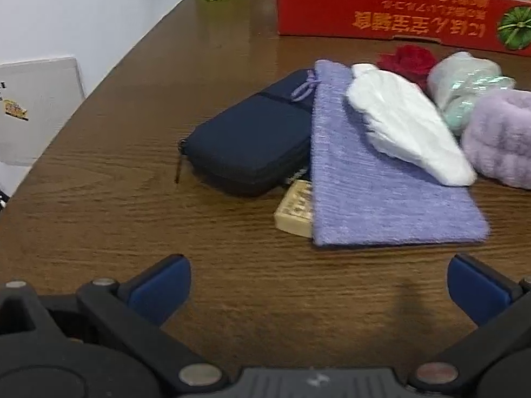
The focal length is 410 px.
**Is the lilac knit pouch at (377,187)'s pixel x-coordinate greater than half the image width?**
yes

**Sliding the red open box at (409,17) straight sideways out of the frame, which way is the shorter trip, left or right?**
right

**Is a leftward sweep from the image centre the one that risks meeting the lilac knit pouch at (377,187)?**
no

